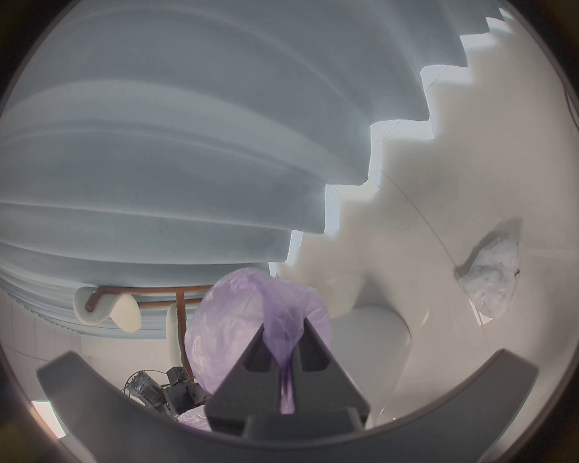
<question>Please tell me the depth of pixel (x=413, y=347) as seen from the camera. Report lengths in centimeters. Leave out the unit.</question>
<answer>23.2</answer>
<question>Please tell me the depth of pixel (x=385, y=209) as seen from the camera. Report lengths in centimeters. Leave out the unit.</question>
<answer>32.2</answer>
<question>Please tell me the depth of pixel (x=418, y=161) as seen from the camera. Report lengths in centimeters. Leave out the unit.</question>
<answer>25.7</answer>
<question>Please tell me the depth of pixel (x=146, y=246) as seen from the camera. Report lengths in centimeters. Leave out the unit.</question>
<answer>29.9</answer>
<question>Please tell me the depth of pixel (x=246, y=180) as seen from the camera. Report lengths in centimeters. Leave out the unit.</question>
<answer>29.2</answer>
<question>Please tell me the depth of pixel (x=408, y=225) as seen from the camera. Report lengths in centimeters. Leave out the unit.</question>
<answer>28.0</answer>
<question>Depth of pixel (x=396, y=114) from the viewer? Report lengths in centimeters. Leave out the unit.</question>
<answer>23.1</answer>
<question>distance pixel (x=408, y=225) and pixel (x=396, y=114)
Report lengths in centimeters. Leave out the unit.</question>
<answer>23.4</answer>
